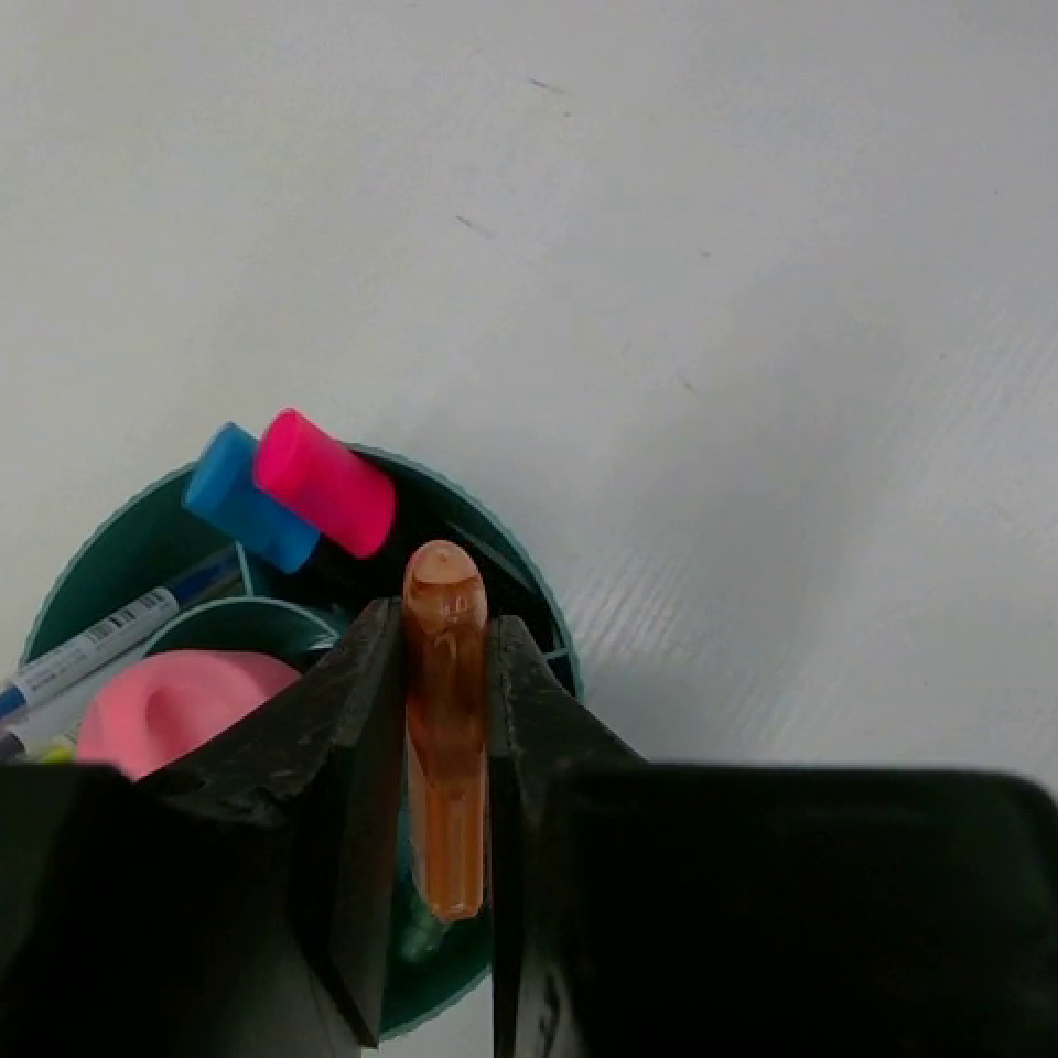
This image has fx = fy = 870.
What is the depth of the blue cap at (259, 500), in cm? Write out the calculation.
Physical span ~ 3.5 cm
Edges: (198, 458), (318, 541)
Span in pixels = sqrt((318 - 198)**2 + (541 - 458)**2) = 146 px
Distance from the camera = focal length * physical span / span in pixels = 870 * 3.5 / 146 = 20.9 cm
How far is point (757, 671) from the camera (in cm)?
28.8
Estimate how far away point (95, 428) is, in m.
0.337
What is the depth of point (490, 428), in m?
0.315
